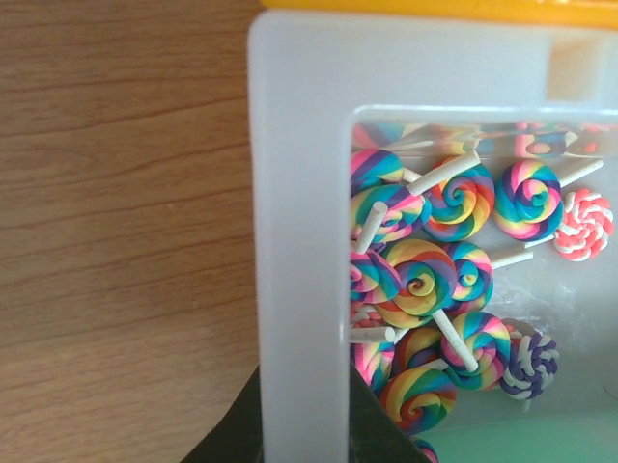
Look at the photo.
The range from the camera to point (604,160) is 12.9cm.
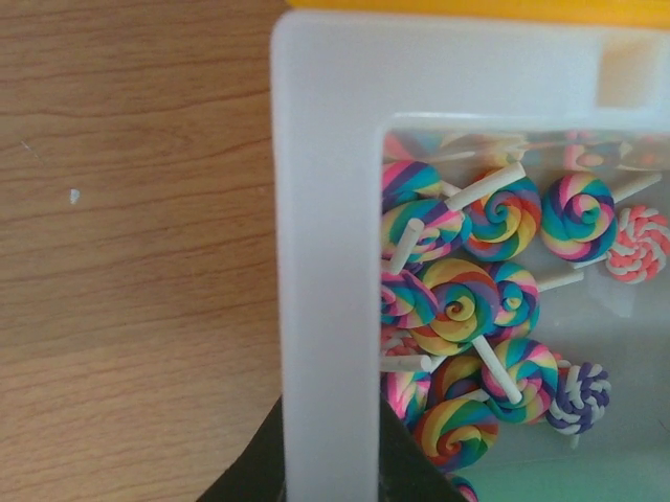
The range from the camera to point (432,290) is 11.6cm.
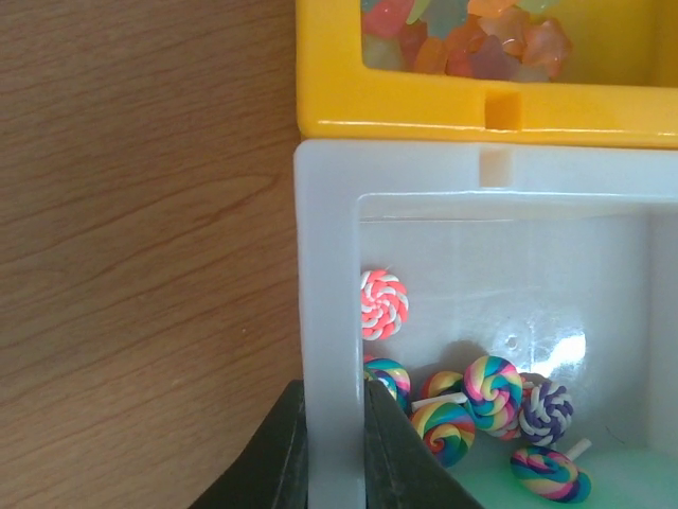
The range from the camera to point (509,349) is 16.5cm.
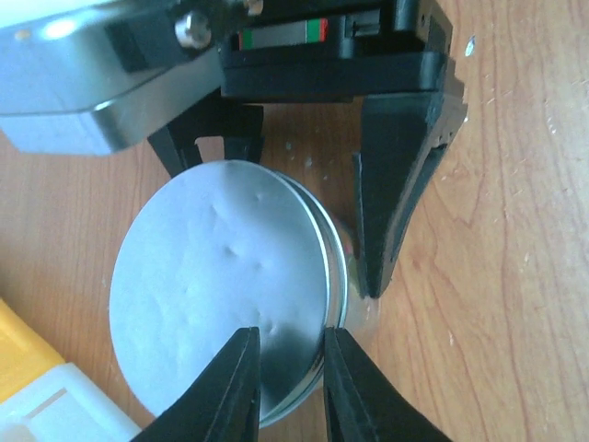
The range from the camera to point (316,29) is 10.0cm.
